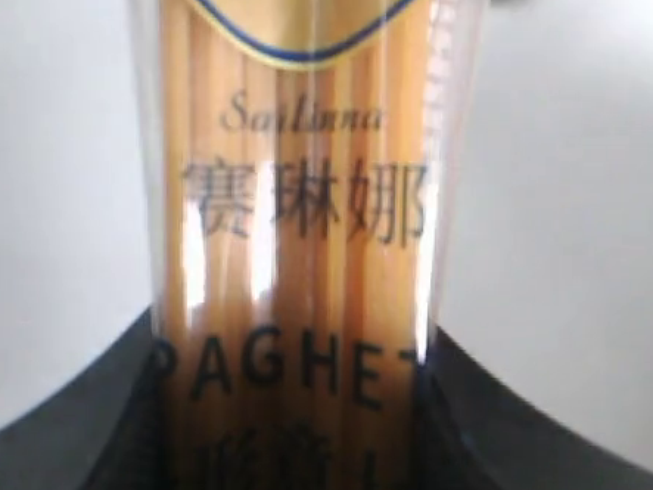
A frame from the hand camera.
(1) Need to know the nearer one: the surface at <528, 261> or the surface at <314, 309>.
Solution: The surface at <314, 309>.
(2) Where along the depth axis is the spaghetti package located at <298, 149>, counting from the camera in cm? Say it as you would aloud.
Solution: Eight centimetres.
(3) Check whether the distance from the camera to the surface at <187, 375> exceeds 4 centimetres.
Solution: Yep.
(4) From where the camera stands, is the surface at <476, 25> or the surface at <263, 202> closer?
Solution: The surface at <263, 202>.
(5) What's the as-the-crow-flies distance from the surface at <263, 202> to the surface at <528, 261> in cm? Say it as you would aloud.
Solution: Twenty-two centimetres.
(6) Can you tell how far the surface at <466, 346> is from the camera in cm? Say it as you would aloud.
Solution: Twenty-eight centimetres.
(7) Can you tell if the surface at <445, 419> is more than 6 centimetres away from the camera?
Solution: Yep.
